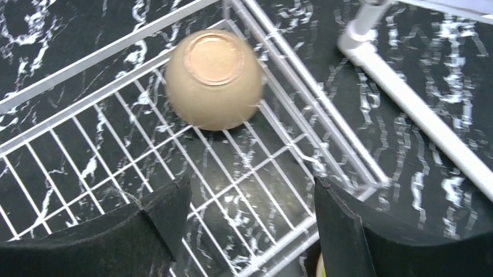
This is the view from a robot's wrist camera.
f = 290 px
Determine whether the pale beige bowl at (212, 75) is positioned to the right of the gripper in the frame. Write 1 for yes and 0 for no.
0
